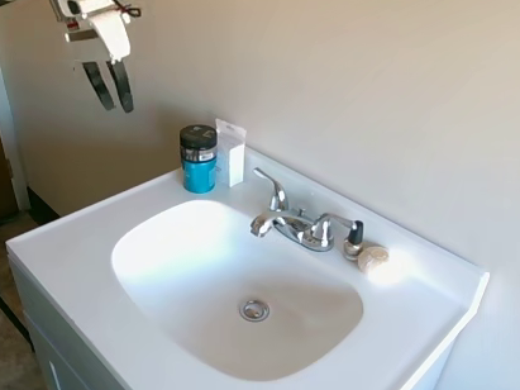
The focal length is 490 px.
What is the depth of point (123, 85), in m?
0.883
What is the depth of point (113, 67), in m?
0.859
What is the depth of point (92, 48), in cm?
85.1
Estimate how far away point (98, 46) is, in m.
0.828
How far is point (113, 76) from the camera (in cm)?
86.4
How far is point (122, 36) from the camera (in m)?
0.818
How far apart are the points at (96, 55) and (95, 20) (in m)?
0.070
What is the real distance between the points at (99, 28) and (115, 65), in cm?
7.7
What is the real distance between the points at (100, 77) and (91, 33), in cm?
12.8
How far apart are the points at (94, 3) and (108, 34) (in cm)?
5.2
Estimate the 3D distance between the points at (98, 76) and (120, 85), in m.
0.095
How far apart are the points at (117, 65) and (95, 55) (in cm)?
4.0
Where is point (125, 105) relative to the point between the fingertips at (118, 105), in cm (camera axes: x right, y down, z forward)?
2.4, 0.8, -4.0
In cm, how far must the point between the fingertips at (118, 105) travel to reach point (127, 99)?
5.1
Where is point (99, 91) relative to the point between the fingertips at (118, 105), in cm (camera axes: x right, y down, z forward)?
-4.0, -3.0, 1.3
